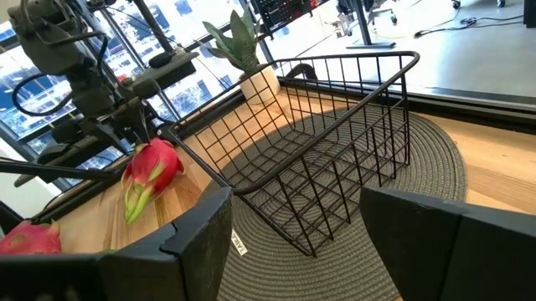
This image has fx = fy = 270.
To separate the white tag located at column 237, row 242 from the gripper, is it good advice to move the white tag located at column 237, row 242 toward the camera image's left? Yes.
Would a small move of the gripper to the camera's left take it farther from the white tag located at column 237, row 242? No.
